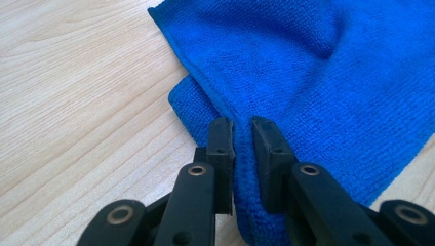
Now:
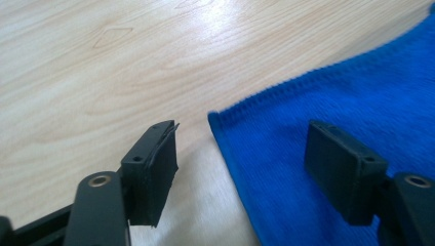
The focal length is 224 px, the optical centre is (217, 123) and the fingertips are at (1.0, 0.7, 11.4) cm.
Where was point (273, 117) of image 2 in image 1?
[196, 6]
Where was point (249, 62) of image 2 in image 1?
out of view
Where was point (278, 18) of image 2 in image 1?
out of view
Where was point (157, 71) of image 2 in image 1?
out of view
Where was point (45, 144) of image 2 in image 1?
[37, 41]
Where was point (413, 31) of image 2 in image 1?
out of view
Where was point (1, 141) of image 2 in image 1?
[3, 42]
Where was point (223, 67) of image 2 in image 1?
out of view
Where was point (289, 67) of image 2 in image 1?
out of view
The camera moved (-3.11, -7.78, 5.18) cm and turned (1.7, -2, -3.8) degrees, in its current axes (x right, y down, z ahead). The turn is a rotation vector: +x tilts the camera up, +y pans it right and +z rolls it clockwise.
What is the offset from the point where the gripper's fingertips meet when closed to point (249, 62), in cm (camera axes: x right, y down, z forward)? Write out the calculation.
Same point in image 1: out of view, so can't triangulate
Estimated depth ≈ 14.5 cm
Right of the camera = (x - centre x) · depth / focal length = (249 - 217) · 14.5 / 224 = 2.1 cm
Down from the camera = (y - centre y) · depth / focal length = (62 - 123) · 14.5 / 224 = -3.9 cm
Offset = (right, down, depth) - fingertips = (2.1, -3.9, 14.5) - (1.0, 0.7, 11.4) = (1.1, -4.6, 3.1) cm
Would the fingertips close on that exact spot? no
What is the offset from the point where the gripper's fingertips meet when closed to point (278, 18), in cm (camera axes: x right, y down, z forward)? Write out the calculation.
Same point in image 1: out of view, so can't triangulate
Estimated depth ≈ 16.3 cm
Right of the camera = (x - centre x) · depth / focal length = (278 - 217) · 16.3 / 224 = 4.4 cm
Down from the camera = (y - centre y) · depth / focal length = (18 - 123) · 16.3 / 224 = -7.6 cm
Offset = (right, down, depth) - fingertips = (4.4, -7.6, 16.3) - (1.0, 0.7, 11.4) = (3.4, -8.3, 4.9) cm
Would the fingertips close on that exact spot? no
